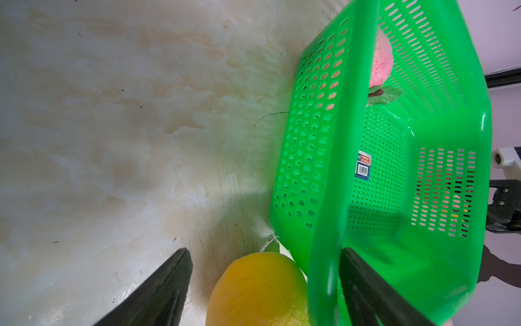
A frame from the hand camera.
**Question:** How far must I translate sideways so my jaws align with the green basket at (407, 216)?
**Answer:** 26.5cm right

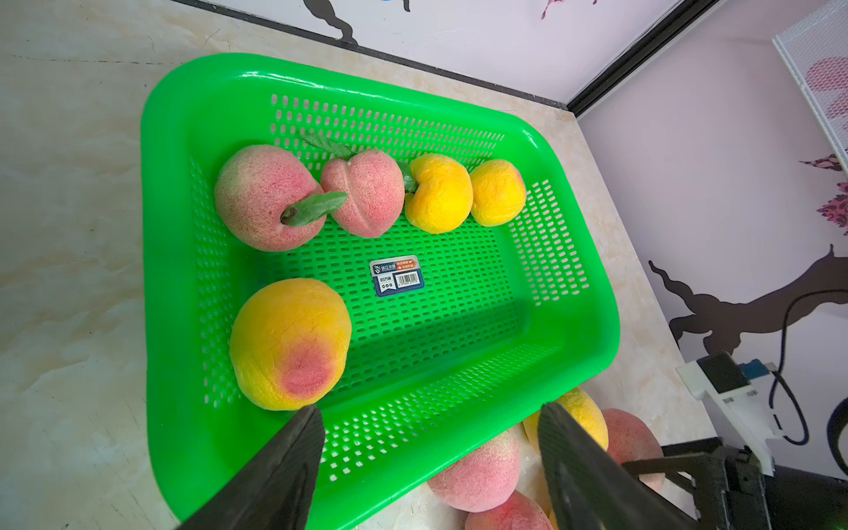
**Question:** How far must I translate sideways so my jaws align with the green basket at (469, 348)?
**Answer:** 4.6cm right

